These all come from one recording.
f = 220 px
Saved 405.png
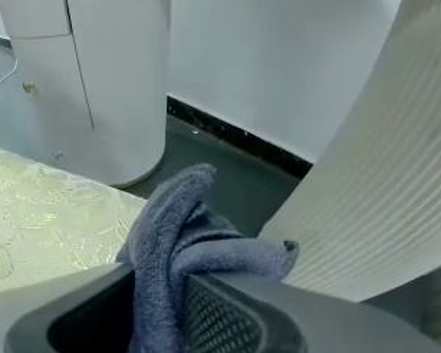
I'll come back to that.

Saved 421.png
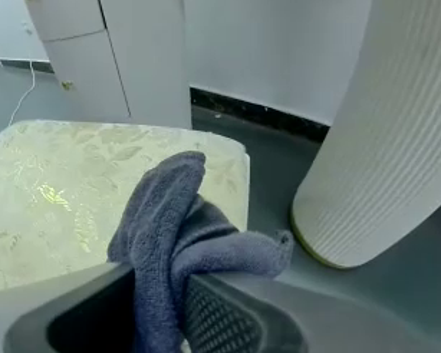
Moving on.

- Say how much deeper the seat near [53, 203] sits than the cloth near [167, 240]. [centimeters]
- about 4.4 cm
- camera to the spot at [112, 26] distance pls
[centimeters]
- about 33.1 cm
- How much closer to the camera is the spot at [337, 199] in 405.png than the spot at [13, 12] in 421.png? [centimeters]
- 57.3 cm
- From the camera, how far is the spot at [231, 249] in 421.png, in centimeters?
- about 10.1 cm
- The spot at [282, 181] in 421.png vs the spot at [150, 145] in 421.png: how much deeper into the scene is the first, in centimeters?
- about 56.5 cm
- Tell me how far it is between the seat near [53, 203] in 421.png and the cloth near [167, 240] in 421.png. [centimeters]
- about 11.7 cm
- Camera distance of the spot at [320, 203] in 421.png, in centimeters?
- about 50.9 cm
